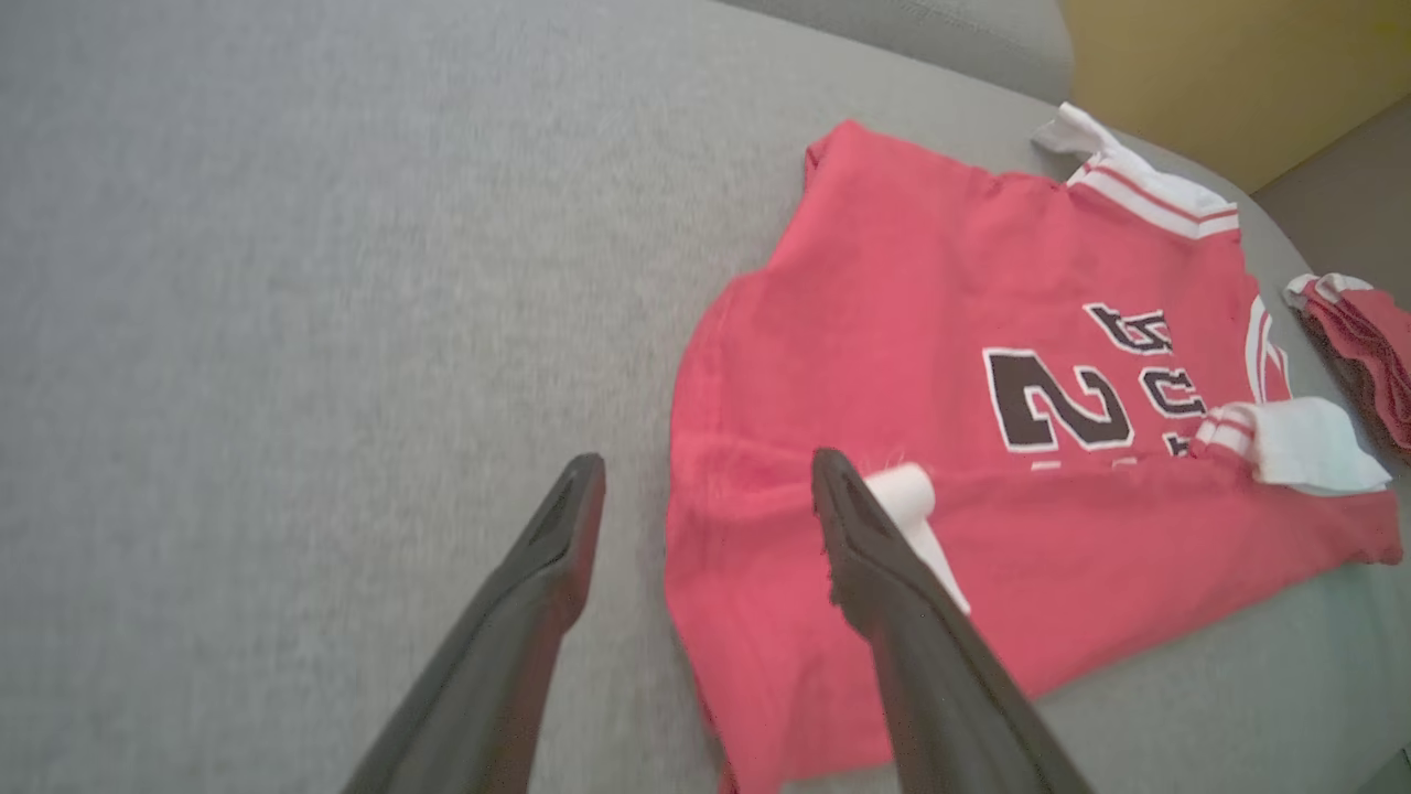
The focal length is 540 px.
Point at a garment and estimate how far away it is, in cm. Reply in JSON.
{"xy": [997, 326], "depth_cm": 23.4}
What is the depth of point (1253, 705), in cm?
22.9
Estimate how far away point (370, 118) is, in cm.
18.2
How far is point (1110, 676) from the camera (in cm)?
19.9
